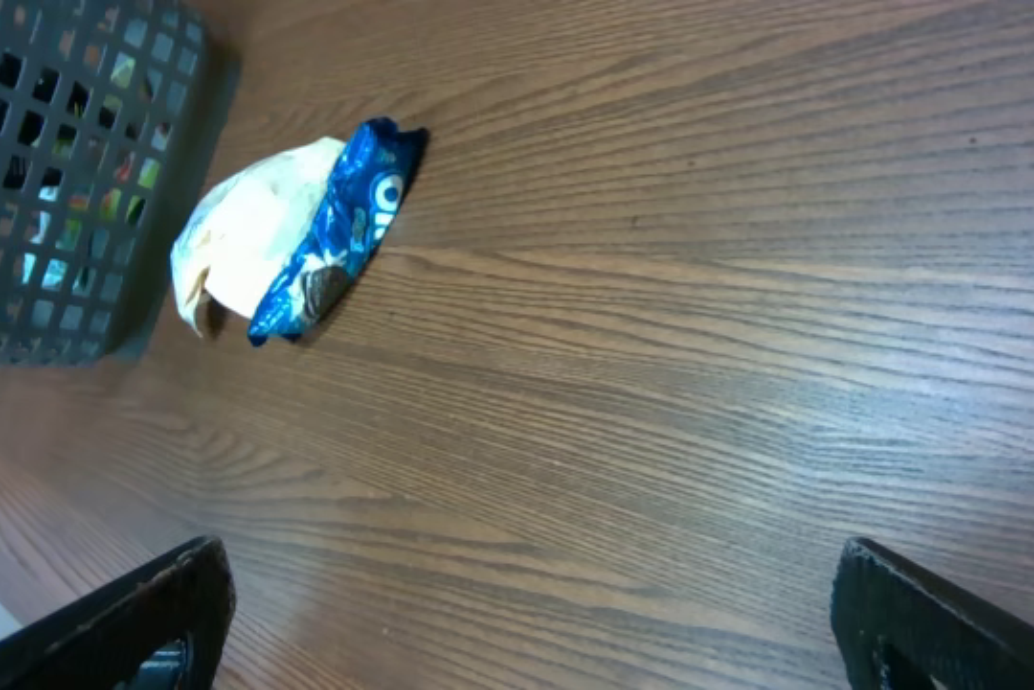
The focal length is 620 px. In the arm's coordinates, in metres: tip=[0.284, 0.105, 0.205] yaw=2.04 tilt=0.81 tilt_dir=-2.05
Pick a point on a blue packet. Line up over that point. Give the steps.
Blue packet: at (374, 165)
Going straight down, the gripper lands at: (782, 504)
Gap right in the image ≈ -0.239 m
Gap up in the image ≈ 0.212 m
Image right, in the arm's axes = (cos(yaw), sin(yaw)) = (cos(2.04), sin(2.04)) = (-0.452, 0.892)
Image up, in the arm's axes = (-sin(yaw), cos(yaw)) = (-0.892, -0.452)
Move = gap right · image right + gap up · image up = -0.239 · (-0.452, 0.892) + 0.212 · (-0.892, -0.452) = (-0.081, -0.309) m
Target = tip + move = (0.284, 0.105) + (-0.081, -0.309) = (0.203, -0.204) m
Length of the move = √((-0.081)² + (-0.309)²) = 0.319 m
Lined up before the move (within 0.02 m)? 0.319 ≥ 0.02, so no
